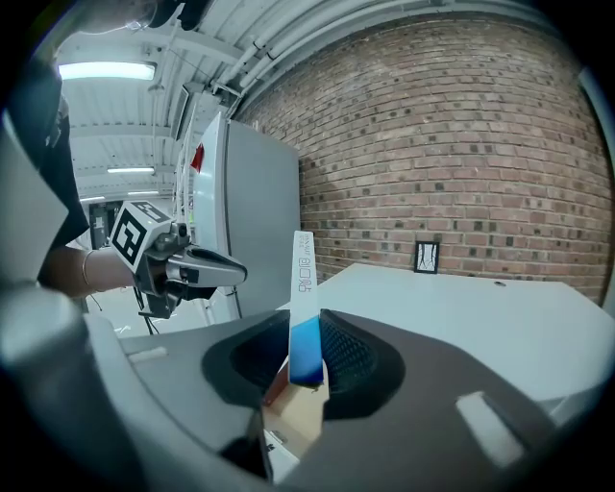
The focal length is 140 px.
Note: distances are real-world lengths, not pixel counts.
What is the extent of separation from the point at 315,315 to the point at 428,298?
50.3cm

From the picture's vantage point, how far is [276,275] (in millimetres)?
843

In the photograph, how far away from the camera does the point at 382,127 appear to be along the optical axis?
0.614m

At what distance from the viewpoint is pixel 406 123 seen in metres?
0.533

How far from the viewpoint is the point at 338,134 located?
78.1cm

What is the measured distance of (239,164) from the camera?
609 mm

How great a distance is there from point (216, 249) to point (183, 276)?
49.9 centimetres

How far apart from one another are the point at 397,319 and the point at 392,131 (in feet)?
2.800

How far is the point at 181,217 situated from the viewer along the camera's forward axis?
144.8 centimetres

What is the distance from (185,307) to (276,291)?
61.63 inches

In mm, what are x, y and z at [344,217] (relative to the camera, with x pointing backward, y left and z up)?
(-848, -225, 137)

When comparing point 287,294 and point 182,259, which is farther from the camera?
point 287,294

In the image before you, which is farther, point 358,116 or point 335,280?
point 358,116

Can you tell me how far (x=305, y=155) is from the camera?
96.5cm

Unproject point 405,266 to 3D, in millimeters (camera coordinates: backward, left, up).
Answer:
(-656, -508, -135)

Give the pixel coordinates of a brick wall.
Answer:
(452, 134)

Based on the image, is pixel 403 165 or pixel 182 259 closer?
pixel 182 259

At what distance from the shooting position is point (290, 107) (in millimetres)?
981
